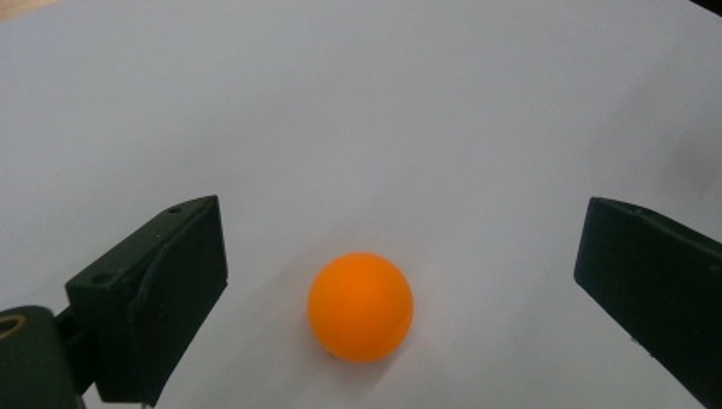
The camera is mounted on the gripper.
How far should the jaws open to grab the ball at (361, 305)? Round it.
4 cm
